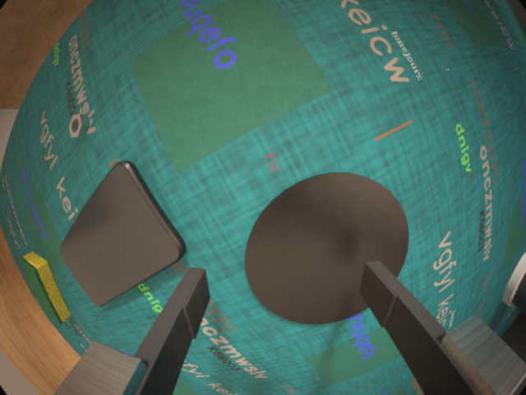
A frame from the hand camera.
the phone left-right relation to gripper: Left.
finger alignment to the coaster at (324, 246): 0.021 metres to the right and 0.012 metres up.
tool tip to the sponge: 0.284 metres.
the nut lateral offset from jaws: 0.133 metres to the left.
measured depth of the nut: 0.090 metres.
